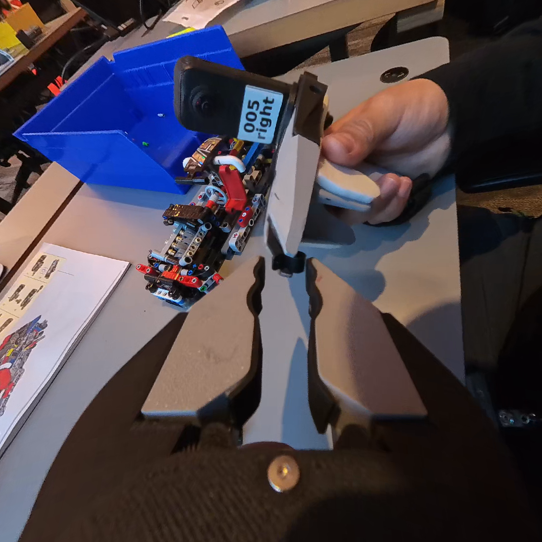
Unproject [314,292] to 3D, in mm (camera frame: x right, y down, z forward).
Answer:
(17, 9, 103)

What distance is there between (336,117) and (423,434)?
383mm

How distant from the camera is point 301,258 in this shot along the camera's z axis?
0.404 ft

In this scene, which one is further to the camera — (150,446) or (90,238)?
(90,238)

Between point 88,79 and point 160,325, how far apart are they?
48.5 centimetres

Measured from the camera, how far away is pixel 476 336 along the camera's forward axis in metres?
0.253

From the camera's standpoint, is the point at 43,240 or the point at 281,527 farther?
the point at 43,240

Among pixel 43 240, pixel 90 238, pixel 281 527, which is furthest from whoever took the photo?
pixel 43 240

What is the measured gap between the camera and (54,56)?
5.484 feet

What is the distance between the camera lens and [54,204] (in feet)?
1.691

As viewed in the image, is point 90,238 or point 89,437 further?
point 90,238

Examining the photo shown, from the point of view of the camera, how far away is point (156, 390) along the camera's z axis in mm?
69

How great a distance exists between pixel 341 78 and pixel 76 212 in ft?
1.524

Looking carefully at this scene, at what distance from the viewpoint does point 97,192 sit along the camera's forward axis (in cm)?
48.0

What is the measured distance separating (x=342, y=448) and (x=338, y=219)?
15.4 centimetres

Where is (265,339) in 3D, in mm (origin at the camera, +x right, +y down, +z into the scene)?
(-4, 59, 227)

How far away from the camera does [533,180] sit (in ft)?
0.821

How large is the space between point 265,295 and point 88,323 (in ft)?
0.687

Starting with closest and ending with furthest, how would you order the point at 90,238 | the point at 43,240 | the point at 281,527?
the point at 281,527
the point at 90,238
the point at 43,240

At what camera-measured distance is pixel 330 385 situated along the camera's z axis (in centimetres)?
6.7

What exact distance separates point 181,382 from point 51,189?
2.140 ft

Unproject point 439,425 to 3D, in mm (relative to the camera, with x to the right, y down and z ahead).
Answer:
(39, 35, 57)

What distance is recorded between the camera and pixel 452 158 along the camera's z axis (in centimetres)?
22.2
